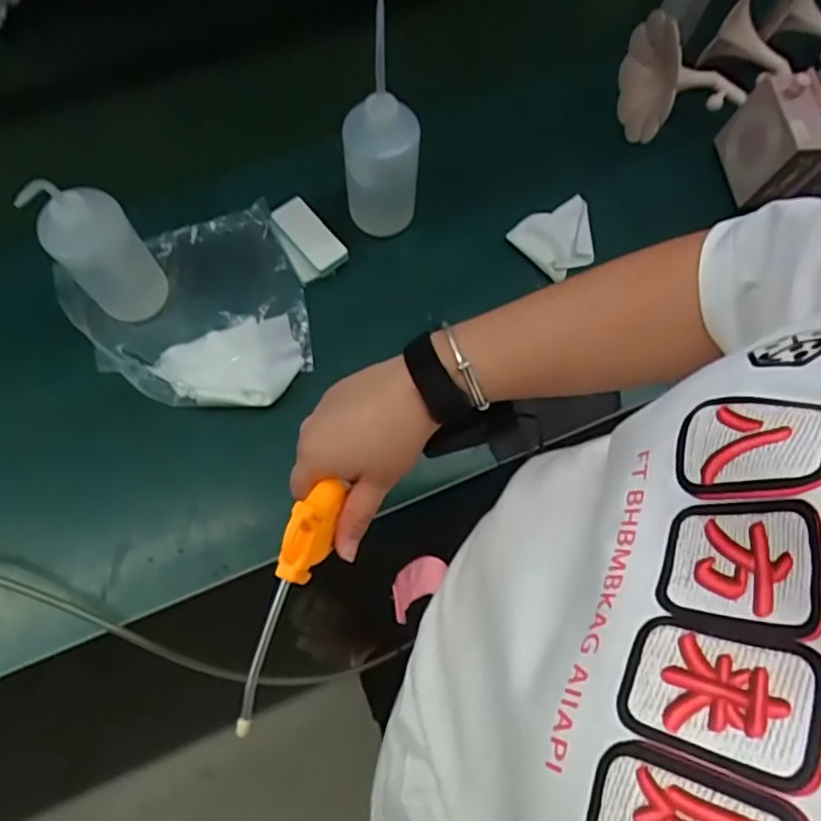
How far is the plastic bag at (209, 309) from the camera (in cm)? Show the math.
Edges: (95, 356), (303, 290)
Actual size ≈ 23.6 cm
Size in the image = sqrt((303 - 95)^2 + (356 - 290)^2) = 218 px
Focal length ≈ 630 px
Distance from the camera = focal length * actual size / size in the image = 630 * 23.6 / 218 = 68.2 cm
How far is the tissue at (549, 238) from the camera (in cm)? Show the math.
Edges: (513, 246), (587, 203)
Actual size ≈ 10.3 cm
Size in the image = sqrt((587 - 513)^2 + (246 - 203)^2) = 86 px
Distance from the camera = focal length * actual size / size in the image = 630 * 10.3 / 86 = 75.5 cm
